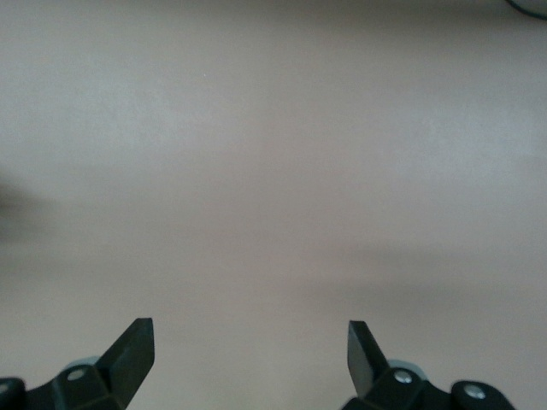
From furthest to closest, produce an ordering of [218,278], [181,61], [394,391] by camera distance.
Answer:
[218,278]
[181,61]
[394,391]

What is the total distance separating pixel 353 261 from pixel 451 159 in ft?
0.84

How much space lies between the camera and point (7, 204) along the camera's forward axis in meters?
0.59

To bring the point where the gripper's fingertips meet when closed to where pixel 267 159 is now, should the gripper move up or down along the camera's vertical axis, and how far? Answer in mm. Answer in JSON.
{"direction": "up", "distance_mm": 143}

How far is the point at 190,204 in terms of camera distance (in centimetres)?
59.5

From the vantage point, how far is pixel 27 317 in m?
0.61

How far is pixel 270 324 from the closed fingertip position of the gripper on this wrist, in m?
0.49

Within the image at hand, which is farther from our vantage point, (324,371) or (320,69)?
(324,371)

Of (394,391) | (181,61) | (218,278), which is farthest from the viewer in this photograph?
(218,278)

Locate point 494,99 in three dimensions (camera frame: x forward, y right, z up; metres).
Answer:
(0.581, 0.388, 0.190)

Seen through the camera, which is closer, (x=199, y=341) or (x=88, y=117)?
(x=88, y=117)

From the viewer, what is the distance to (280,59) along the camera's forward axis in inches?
22.27

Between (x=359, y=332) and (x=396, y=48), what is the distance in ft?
1.87

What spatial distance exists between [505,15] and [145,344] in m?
0.73

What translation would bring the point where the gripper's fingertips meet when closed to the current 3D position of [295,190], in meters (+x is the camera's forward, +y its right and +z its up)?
(0.431, 0.046, 0.087)

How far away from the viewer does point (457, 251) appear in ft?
2.02

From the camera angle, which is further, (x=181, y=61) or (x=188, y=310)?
(x=188, y=310)

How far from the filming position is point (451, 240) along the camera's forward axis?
611 mm

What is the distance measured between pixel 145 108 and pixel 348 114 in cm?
35.3

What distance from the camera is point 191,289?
0.61 metres

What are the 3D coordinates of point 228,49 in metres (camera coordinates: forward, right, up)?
(0.562, -0.080, 0.267)

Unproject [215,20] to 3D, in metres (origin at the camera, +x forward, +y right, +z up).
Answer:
(0.556, -0.101, 0.314)

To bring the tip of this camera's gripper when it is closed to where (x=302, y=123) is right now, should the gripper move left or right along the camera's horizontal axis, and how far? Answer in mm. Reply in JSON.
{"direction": "right", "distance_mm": 59}

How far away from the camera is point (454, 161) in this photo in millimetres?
593

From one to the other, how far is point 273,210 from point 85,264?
36.0 centimetres

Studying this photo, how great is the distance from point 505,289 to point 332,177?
1.307ft

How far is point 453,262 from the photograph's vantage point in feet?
2.02
